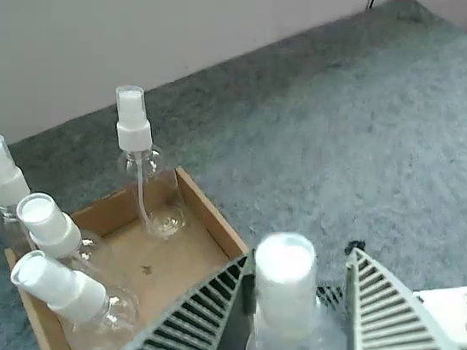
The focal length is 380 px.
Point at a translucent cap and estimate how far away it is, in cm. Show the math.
Pixel: (69, 292)
Edge pixels: (20, 260), (98, 311)
Size in the image = √((98 − 20)² + (311 − 260)²) = 93 px
Actual size ≈ 4.7 cm
Distance = focal length × actual size ÷ size in the image = 380 × 4.7 ÷ 93 = 19.2 cm
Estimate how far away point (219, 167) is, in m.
0.409
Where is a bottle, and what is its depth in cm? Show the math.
Pixel: (151, 178)
Edge pixels: (120, 171), (162, 155)
Size in the image = √((162 − 120)² + (171 − 155)²) = 45 px
Actual size ≈ 3.3 cm
Distance = focal length × actual size ÷ size in the image = 380 × 3.3 ÷ 45 = 27.9 cm
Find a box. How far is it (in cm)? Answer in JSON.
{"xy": [207, 243], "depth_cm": 35.0}
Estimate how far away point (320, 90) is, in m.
0.495
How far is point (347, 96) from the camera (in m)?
0.487
